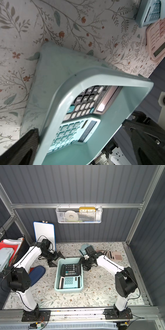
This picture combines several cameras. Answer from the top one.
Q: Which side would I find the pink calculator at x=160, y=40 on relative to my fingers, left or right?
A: Right, judging by the image.
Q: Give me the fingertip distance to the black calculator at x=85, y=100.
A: 4.5 in, roughly.
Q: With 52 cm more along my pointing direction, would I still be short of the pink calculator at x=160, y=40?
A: no
